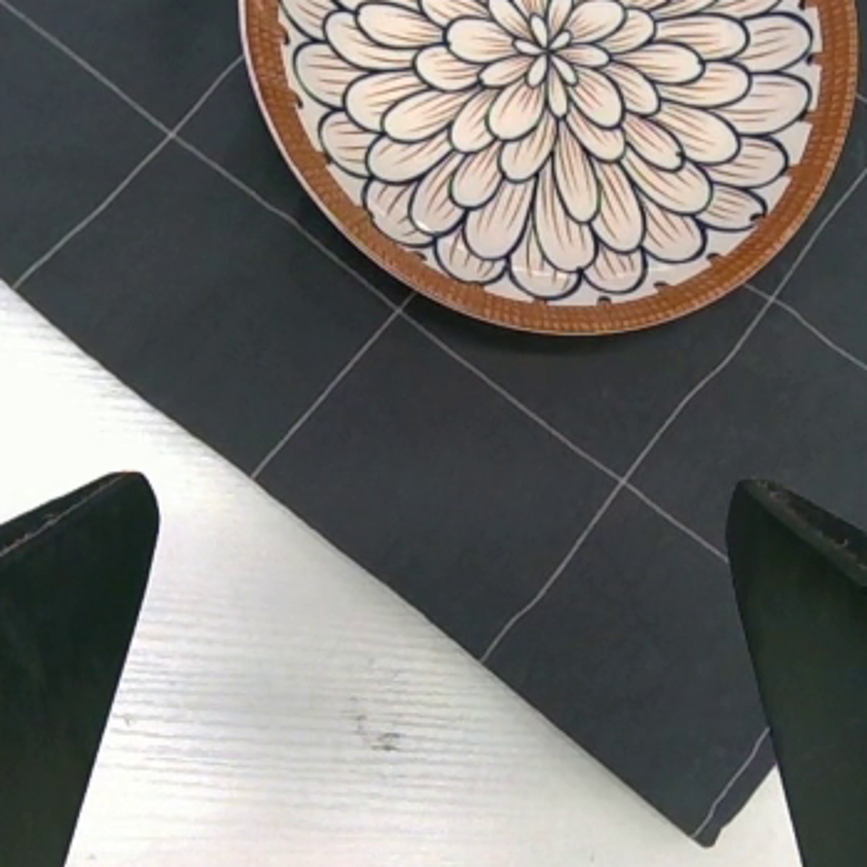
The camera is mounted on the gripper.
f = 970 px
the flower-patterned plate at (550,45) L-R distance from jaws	3.0 cm to the right.
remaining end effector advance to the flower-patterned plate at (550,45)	22.5 cm.
